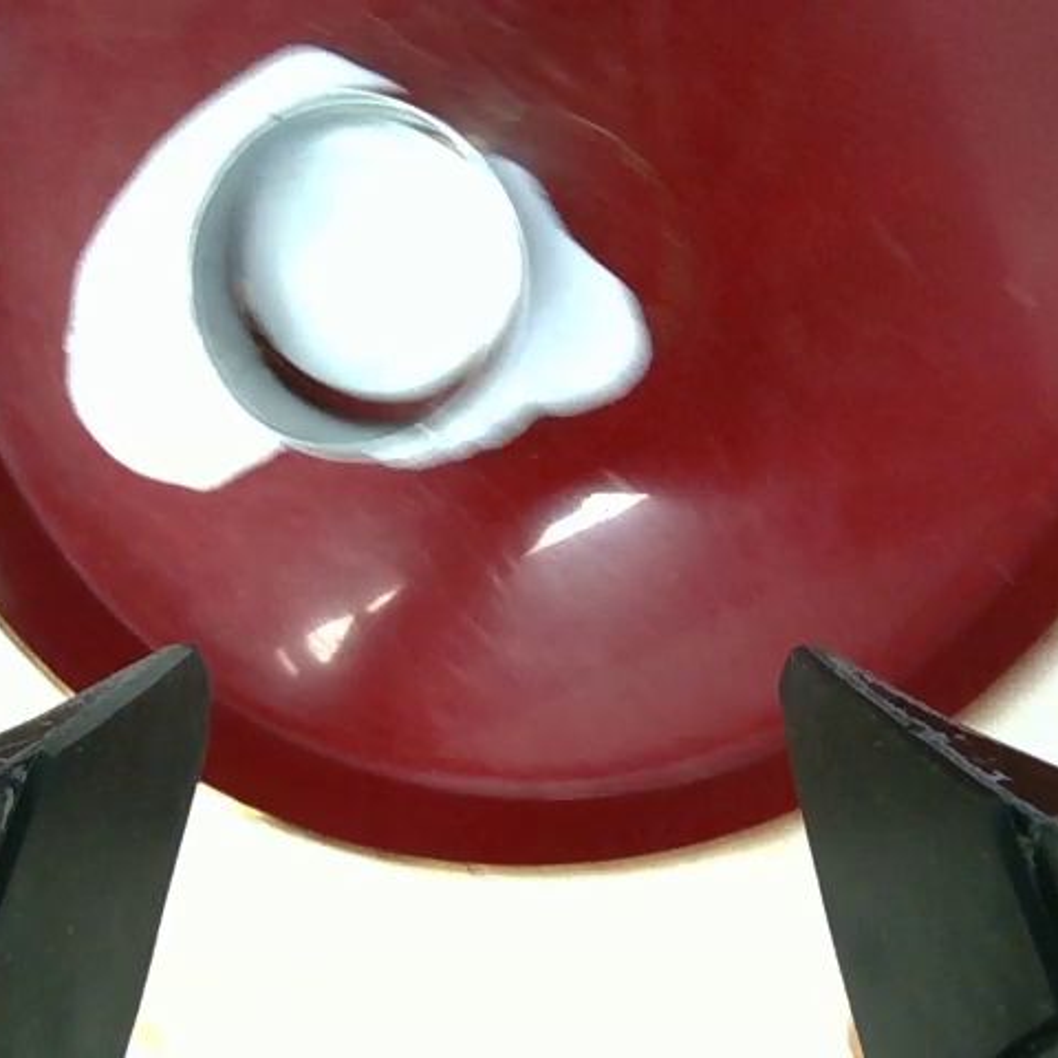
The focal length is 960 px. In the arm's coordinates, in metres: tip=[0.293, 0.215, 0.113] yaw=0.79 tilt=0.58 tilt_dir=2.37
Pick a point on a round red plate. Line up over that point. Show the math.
Round red plate: pixel (900, 197)
Spot straight below the gripper: (504, 508)
Error right in the picture: about 0.089 m
Error up in the picture: about 0.075 m
Picture right, in the arm's axes = (cos(yaw), sin(yaw)) = (cos(0.79), sin(0.79)) = (0.704, 0.710)
Picture up, in the arm's axes = (-sin(yaw), cos(yaw)) = (-0.710, 0.704)
Move = error right * picture right + error up * picture up = 0.089 * (0.704, 0.710) + 0.075 * (-0.710, 0.704) = (0.009, 0.116) m
New position = tip + move = (0.293, 0.215) + (0.009, 0.116) = (0.302, 0.331) m
Distance to move = sqrt(0.009^2 + 0.116^2) = 0.116 m
Lined up before the move (within 0.02 m)? 0.116 >= 0.02, so no
